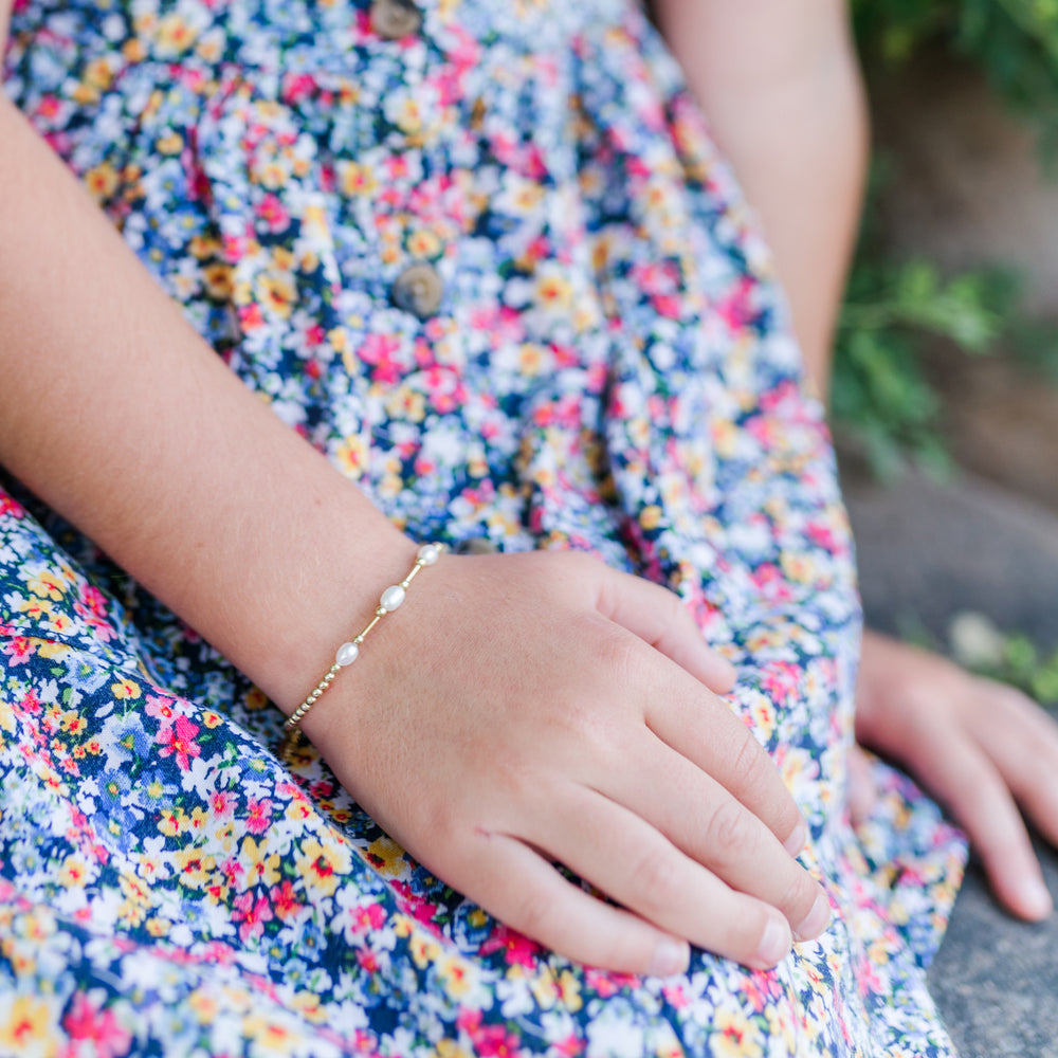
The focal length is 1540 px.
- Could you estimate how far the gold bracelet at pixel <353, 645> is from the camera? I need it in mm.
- 287 millimeters
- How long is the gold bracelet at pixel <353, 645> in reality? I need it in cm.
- 4.9 centimeters
